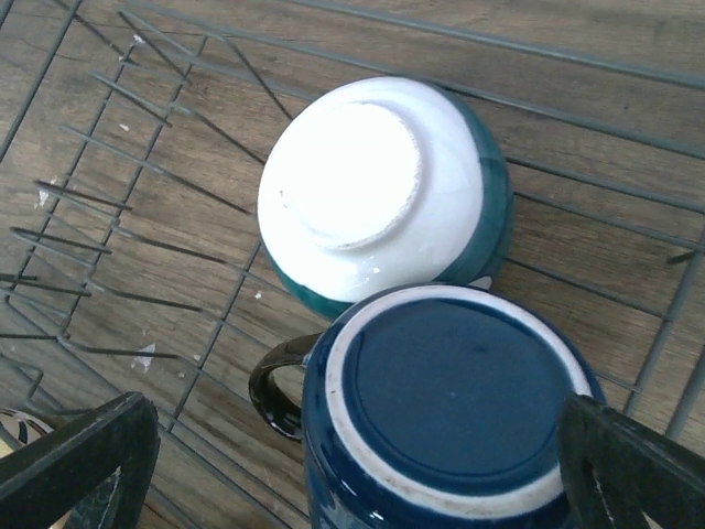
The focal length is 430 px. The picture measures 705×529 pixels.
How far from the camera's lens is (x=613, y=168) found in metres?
0.203

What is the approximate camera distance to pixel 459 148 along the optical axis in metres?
0.151

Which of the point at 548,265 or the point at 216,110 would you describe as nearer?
the point at 548,265

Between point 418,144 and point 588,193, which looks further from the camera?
point 588,193

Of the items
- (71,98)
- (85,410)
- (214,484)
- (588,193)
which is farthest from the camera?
(71,98)

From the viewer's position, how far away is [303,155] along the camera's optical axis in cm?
16.0

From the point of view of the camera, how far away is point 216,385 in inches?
9.94

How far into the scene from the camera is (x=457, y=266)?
0.154 m

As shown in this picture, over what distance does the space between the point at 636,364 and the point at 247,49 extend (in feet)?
0.952

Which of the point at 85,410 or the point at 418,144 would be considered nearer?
the point at 418,144

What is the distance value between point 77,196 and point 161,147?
0.080m

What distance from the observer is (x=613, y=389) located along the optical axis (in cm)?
18.8

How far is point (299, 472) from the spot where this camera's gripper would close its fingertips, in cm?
15.5

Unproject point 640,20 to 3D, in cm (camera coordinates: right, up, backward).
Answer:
(14.3, 12.1, -21.1)

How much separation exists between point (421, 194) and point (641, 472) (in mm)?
99

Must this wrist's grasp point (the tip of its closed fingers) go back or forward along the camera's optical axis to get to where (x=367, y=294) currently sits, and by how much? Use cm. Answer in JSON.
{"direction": "forward", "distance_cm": 5.7}

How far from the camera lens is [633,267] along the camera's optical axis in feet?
0.635

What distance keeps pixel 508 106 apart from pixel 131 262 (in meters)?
0.253

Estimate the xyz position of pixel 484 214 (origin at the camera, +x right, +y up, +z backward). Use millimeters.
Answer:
(48, 18, -153)

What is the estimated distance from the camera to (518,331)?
0.123 metres

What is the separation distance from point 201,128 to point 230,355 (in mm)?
153

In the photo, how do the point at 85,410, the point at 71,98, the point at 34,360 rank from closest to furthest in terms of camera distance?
the point at 85,410
the point at 34,360
the point at 71,98

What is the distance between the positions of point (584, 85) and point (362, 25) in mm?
132

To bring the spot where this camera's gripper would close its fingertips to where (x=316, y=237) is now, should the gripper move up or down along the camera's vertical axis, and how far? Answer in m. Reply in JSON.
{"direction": "up", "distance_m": 0.044}

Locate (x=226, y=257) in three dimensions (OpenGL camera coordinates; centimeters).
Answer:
(-7.6, 0.4, -26.5)

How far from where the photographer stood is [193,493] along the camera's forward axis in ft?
0.804

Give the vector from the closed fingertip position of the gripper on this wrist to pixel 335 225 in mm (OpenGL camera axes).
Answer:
(-7, 48, -55)
